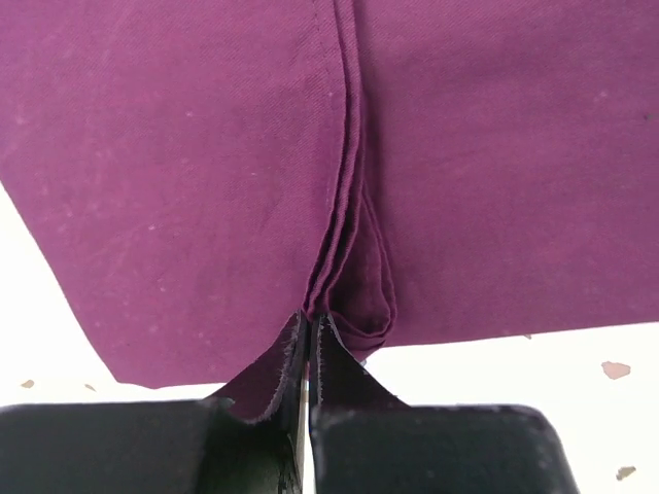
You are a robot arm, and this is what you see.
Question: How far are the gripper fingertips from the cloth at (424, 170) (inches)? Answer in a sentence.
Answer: The distance from the fingertips to the cloth at (424, 170) is 2.6 inches.

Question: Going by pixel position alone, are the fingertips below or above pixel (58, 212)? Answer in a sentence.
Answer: In the photo, the fingertips are below pixel (58, 212).

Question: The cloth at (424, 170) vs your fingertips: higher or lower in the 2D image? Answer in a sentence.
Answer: The cloth at (424, 170) is higher in the 2D image.

